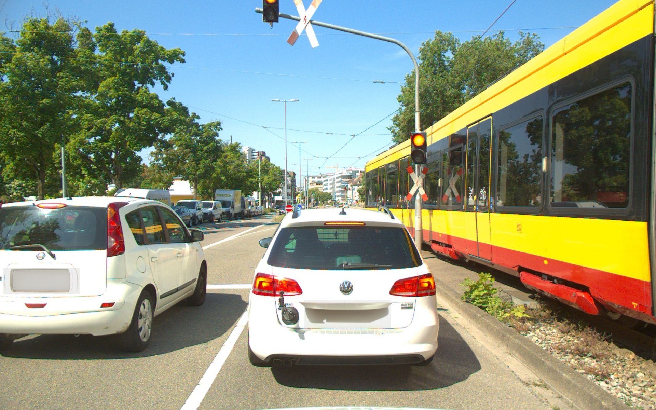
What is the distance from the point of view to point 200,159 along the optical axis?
179ft

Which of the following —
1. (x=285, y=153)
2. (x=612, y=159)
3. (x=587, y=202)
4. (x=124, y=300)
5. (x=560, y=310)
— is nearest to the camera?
(x=124, y=300)

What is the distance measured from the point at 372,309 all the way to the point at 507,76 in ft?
21.9

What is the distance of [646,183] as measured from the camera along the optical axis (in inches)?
199

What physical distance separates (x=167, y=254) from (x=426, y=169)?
827 centimetres

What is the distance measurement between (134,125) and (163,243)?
26.4m

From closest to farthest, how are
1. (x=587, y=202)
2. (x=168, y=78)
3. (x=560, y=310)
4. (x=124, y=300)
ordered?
(x=124, y=300), (x=587, y=202), (x=560, y=310), (x=168, y=78)

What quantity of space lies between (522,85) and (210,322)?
542 centimetres

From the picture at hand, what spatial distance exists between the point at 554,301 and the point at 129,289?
5538mm

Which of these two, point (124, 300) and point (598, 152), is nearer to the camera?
point (124, 300)

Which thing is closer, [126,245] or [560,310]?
[126,245]

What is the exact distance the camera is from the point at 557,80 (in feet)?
22.8

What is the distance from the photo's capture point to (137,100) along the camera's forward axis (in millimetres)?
32803

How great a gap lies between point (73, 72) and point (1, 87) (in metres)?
4.47

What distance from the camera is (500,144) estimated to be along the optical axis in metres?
9.44

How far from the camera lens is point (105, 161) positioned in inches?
1293

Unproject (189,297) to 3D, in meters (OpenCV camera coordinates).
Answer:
(-2.06, 1.31, 7.94)

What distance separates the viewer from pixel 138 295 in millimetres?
5431

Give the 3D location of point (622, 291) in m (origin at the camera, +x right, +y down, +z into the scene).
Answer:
(2.94, 0.88, 5.62)

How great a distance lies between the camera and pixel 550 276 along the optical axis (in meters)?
7.10

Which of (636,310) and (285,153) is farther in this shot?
(285,153)

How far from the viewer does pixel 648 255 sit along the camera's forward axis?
499cm

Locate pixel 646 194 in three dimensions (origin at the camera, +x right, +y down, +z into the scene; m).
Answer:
(2.88, -0.06, 5.08)
